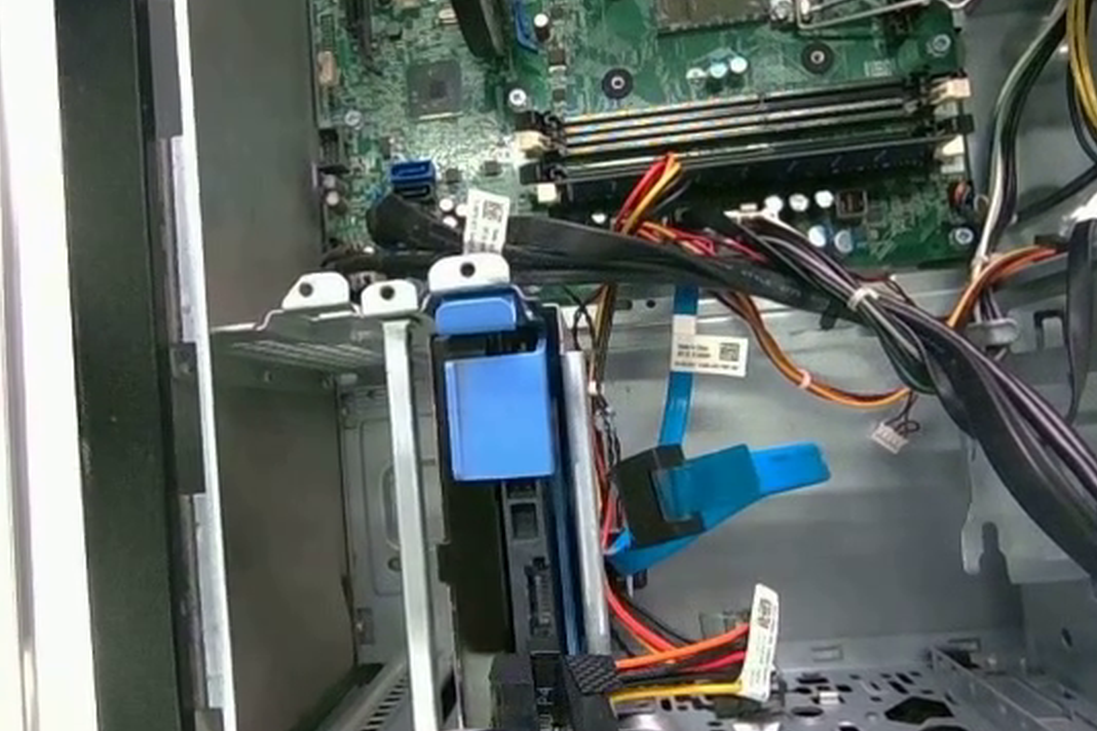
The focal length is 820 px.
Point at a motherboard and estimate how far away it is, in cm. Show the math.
Location: (707, 3)
Edges: (315, 73), (960, 73)
Size in the image = 960 - 315 = 645 px
Actual size ≈ 24.0 cm
Depth = focal length * actual size / size in the image = 820 * 24.0 / 645 = 30.5 cm
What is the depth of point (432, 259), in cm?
25.9
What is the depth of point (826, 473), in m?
0.20
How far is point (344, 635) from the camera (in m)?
0.30
